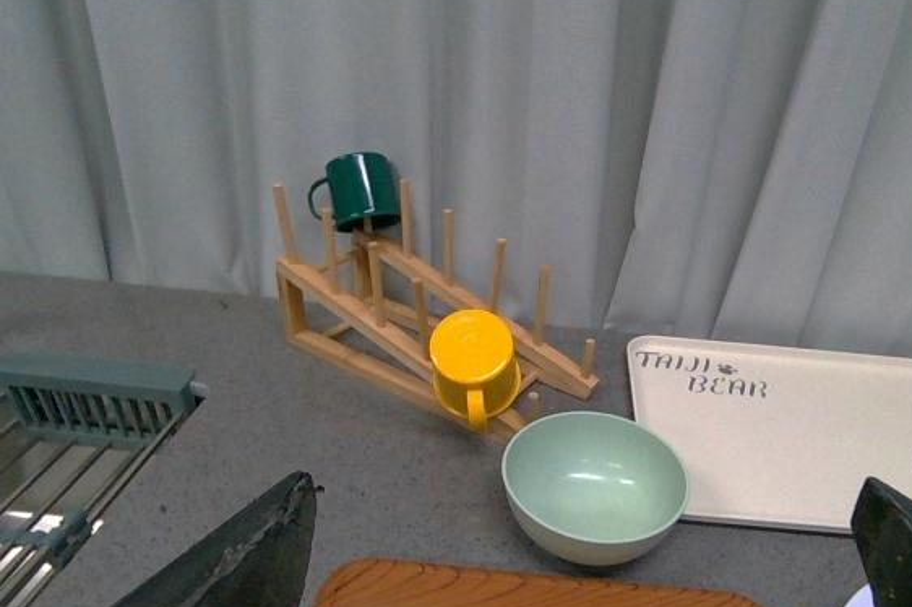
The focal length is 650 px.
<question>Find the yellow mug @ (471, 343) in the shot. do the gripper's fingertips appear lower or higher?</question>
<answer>In the shot, the gripper's fingertips appear lower than the yellow mug @ (471, 343).</answer>
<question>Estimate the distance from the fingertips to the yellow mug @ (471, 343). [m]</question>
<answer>0.418m in a straight line.</answer>
